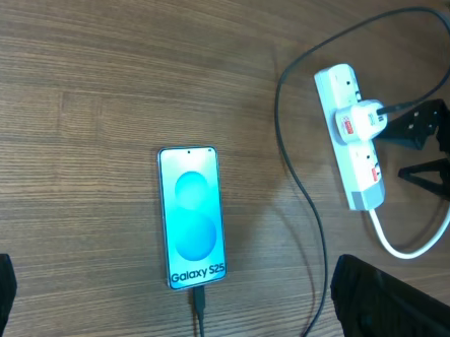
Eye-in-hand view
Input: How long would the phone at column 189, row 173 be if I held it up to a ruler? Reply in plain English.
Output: Along its longest axis, the phone at column 189, row 173 measures 14.5 centimeters.
